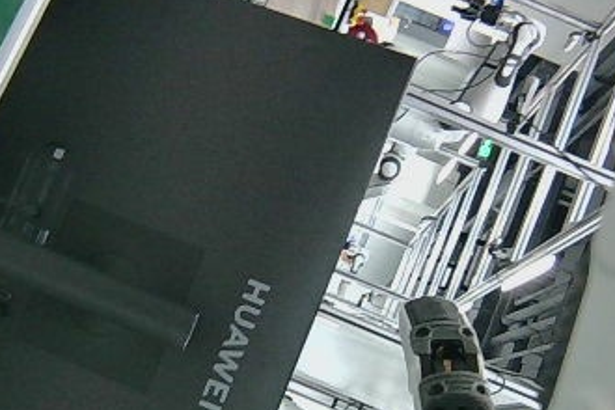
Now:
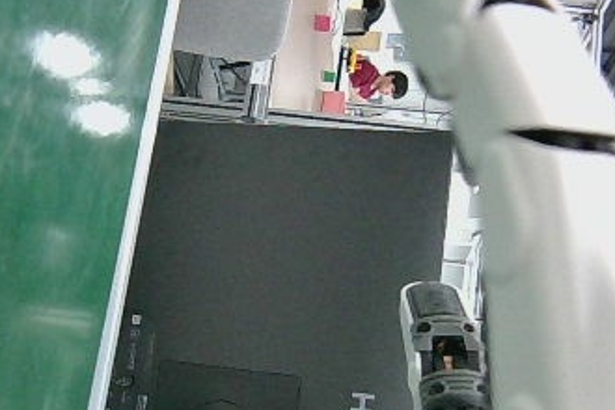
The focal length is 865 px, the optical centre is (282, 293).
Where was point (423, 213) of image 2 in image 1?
[368, 125]
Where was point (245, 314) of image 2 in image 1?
[168, 176]
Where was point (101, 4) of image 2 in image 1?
out of view
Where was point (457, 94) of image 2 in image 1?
moved
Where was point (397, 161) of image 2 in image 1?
[357, 67]
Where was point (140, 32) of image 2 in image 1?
out of view
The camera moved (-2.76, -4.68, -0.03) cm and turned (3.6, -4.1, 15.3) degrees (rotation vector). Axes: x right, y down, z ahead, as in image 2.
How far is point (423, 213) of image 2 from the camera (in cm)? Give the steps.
Match in image 1: (368, 125)
Lens distortion: small
Without the rotation = (368, 125) rotated by (-3.6, 4.1, -15.3) degrees = (389, 154)
Parallax in y = 154 - 213 = -59 px
Pixels from centre = 154 - 293 = -139 px
Depth = (focal length * move down - pixels from centre * move ahead) / parallax = (865 * (-4.68) - (-139) * (-0.03)) / (-59) = (-4048.2 - 4.17) / (-59) = -4052.37 / (-59) = 68.7 cm
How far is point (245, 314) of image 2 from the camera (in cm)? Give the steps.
Match in image 1: (168, 176)
Lens distortion: small
Without the rotation = (168, 176) rotated by (-3.6, 4.1, -15.3) degrees = (211, 257)
Parallax in y = 257 - 314 = -57 px
Pixels from centre = 257 - 293 = -36 px
Depth = (focal length * move down - pixels from centre * move ahead) / parallax = (865 * (-4.68) - (-36) * (-0.03)) / (-57) = (-4048.2 - 1.08) / (-57) = -4049.28 / (-57) = 71.0 cm
